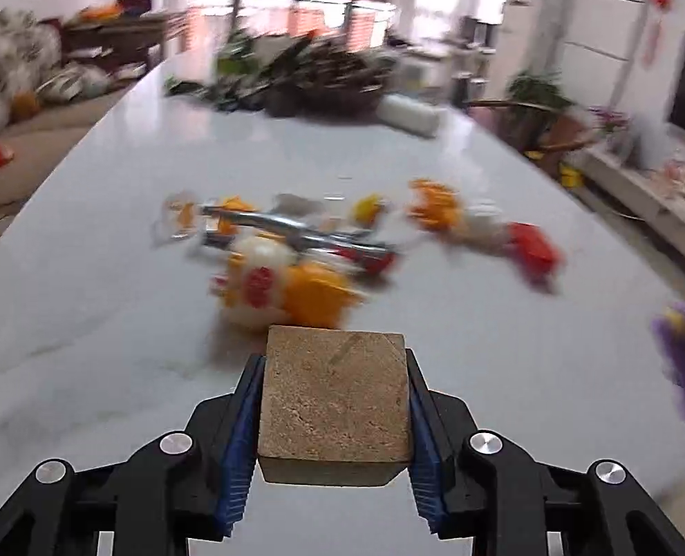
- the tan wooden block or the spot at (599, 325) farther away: the spot at (599, 325)
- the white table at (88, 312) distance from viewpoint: 27.8 centimetres
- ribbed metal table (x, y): not in the image
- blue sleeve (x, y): blue sleeve not found
